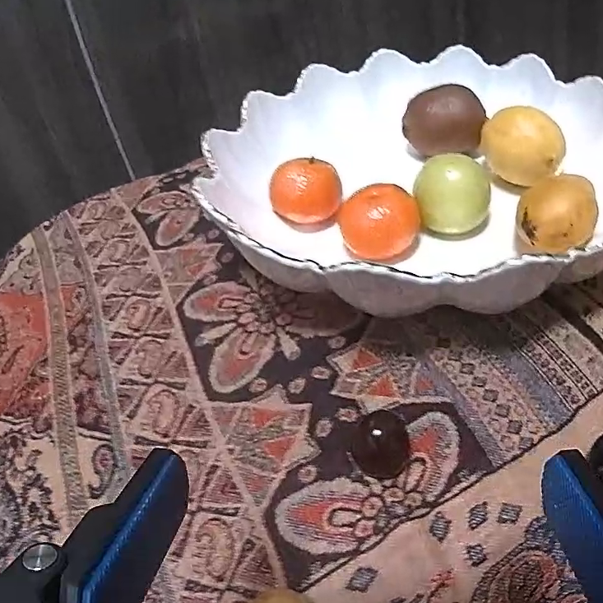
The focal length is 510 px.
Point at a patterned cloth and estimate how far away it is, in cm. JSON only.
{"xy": [82, 352], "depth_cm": 27.5}
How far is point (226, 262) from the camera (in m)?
0.318
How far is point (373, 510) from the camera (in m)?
0.195
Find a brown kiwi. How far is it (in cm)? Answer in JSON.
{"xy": [444, 118], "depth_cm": 33.1}
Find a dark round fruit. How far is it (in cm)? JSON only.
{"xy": [380, 444], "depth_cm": 19.8}
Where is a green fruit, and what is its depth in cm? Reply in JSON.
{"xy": [452, 193], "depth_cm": 27.4}
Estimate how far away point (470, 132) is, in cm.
33.5
